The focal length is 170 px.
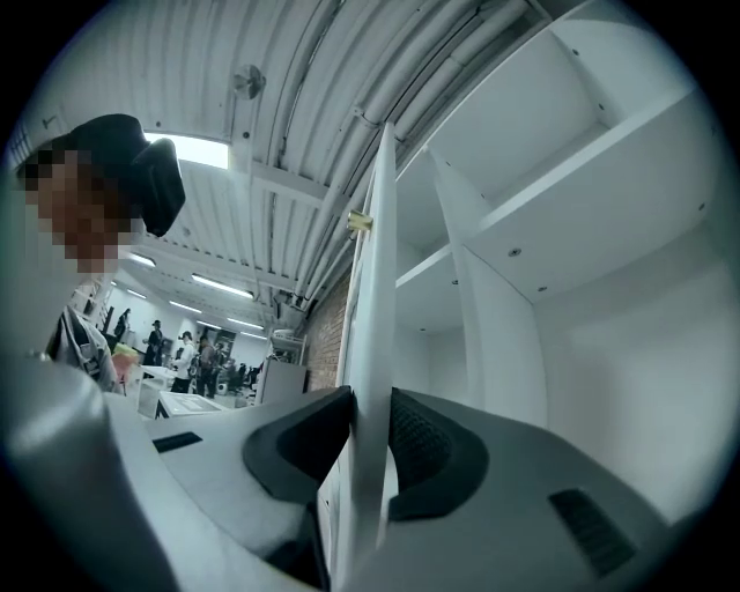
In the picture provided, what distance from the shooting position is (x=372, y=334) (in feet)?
0.340

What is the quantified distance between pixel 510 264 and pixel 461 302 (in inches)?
4.20

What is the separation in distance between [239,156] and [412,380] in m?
1.841

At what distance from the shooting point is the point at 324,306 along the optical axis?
7.948 ft

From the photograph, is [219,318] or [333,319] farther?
[219,318]

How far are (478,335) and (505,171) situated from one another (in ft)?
1.478

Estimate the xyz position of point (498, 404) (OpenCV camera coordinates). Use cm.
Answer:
(11.9, 9.7, 12.7)

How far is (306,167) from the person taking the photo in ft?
3.970

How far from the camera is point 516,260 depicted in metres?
0.172

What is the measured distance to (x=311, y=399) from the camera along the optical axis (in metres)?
0.084

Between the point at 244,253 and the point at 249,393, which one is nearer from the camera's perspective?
the point at 244,253

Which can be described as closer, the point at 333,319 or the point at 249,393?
the point at 333,319

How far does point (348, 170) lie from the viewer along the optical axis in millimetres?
898

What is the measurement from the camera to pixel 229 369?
3.651 metres

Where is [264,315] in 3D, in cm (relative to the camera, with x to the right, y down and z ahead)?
(-264.1, 37.8, 393.3)

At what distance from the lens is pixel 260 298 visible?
3587 mm

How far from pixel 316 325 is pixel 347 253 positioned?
4.355ft

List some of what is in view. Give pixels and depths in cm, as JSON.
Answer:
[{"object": "ribbed metal ceiling", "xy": [272, 220], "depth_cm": 175.3}]
